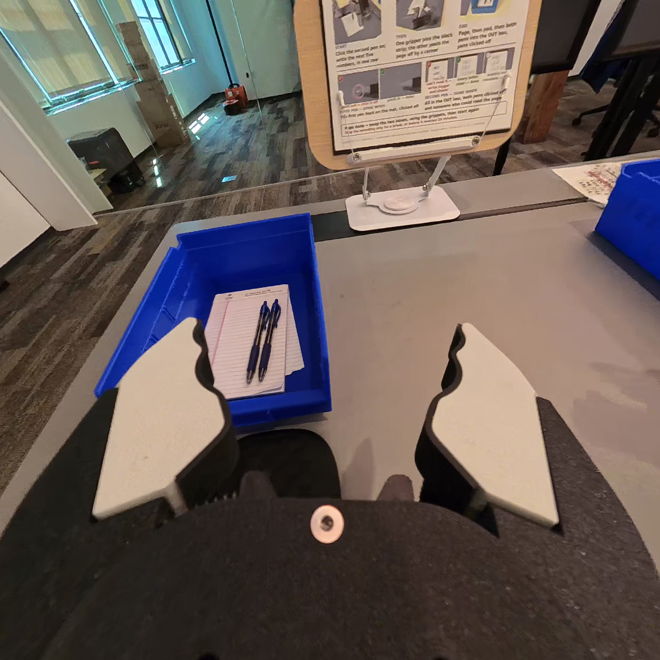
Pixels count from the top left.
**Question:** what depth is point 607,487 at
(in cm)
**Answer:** ~6.0 cm

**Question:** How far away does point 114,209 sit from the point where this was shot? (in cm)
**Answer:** ~289.0 cm

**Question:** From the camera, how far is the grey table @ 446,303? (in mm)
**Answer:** ~408 mm

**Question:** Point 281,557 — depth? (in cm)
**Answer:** ~4.5 cm

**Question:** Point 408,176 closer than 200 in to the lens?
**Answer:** yes

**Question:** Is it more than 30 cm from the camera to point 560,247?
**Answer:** yes

